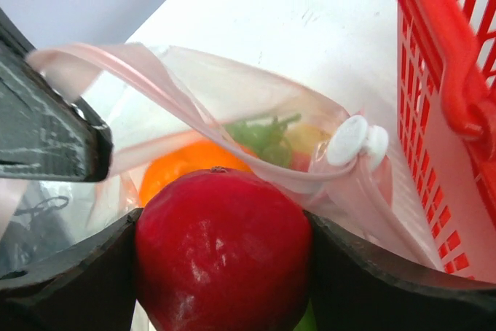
how far is the hand from the round red fruit at (223, 256) at the finger tips
Answer in cm. Digits only.
Answer: 5.6
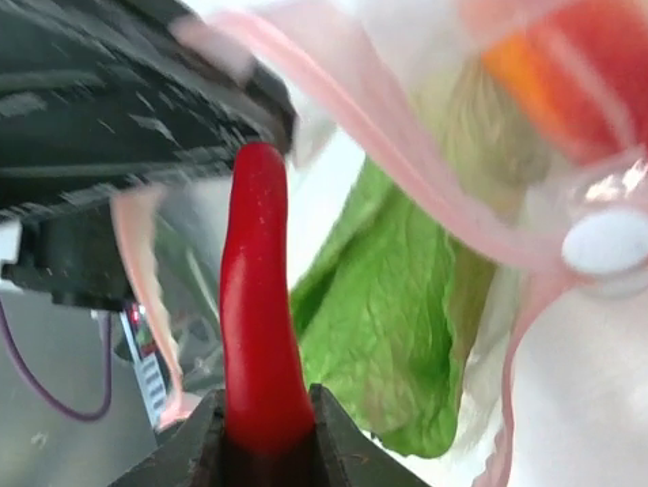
how far is the hand from the long red chili pepper at (258, 310) at the finger tips
Answer in cm. Digits only.
Answer: 4.6
